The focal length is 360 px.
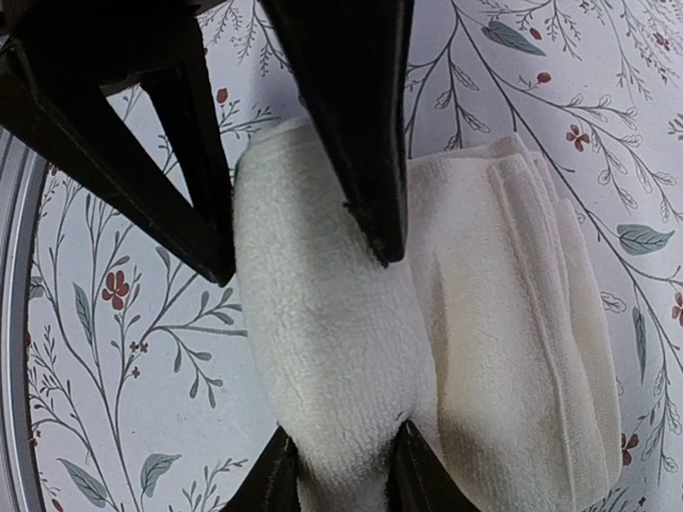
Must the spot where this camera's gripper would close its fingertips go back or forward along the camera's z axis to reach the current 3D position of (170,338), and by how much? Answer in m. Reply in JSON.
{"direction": "forward", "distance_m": 0.032}

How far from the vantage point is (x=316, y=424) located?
77 millimetres

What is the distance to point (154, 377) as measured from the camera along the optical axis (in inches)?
4.79

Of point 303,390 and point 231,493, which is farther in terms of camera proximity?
point 231,493

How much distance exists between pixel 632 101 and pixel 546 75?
0.163ft

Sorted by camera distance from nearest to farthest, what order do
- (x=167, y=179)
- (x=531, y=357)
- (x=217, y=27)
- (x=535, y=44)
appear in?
(x=167, y=179) → (x=531, y=357) → (x=535, y=44) → (x=217, y=27)

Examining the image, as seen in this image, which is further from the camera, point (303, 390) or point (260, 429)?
point (260, 429)

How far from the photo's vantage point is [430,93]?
13.8 cm

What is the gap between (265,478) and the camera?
0.215 ft

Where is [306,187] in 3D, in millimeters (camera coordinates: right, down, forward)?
(-9, -16, 86)

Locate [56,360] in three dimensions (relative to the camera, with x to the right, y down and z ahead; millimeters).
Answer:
(-133, 50, 127)

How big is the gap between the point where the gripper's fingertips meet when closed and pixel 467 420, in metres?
0.036

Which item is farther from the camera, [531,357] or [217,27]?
[217,27]

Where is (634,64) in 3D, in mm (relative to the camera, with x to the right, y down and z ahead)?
(158, -102, 134)

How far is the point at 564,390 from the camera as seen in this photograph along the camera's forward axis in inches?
3.61

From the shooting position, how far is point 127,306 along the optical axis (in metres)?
0.130

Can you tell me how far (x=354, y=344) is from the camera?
0.080 m

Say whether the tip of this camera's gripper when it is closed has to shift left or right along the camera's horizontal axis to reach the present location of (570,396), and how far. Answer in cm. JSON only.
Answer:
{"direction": "right", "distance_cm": 6.9}

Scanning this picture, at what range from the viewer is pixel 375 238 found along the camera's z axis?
7.5 cm

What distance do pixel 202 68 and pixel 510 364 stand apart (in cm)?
12.6

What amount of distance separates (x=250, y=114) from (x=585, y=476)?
18.5 cm

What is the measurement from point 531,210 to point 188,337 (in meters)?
0.128

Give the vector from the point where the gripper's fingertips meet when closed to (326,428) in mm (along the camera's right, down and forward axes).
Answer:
(-5, -12, -17)

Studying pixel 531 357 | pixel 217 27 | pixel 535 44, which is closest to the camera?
pixel 531 357

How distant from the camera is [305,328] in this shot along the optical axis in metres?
0.080

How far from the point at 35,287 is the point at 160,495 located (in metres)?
0.117

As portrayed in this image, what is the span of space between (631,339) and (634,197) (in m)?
0.059
